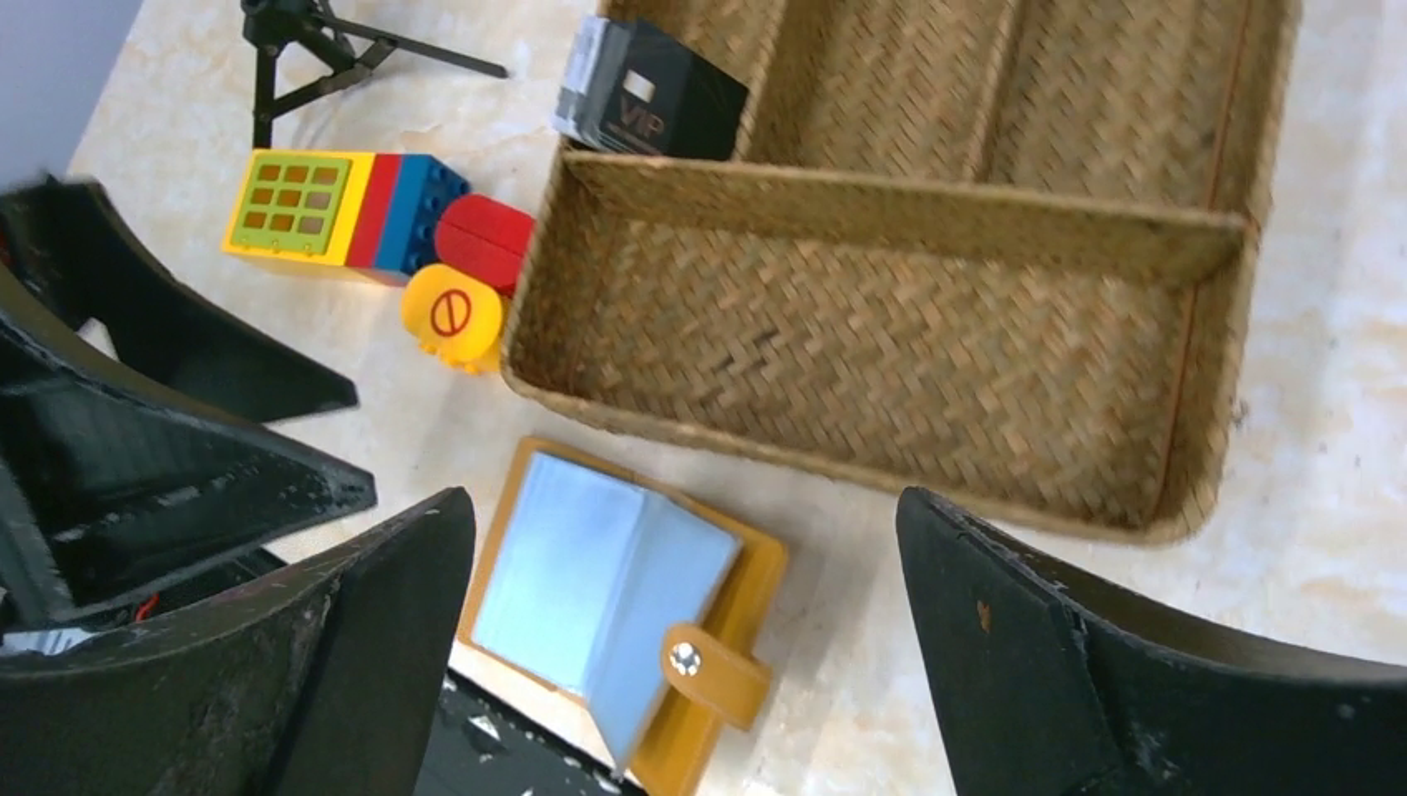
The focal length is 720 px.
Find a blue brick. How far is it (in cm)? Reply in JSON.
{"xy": [432, 186], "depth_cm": 36.9}
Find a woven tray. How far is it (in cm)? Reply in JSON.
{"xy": [921, 299], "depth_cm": 29.9}
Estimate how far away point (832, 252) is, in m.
0.315
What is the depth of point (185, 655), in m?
0.066
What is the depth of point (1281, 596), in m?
0.241
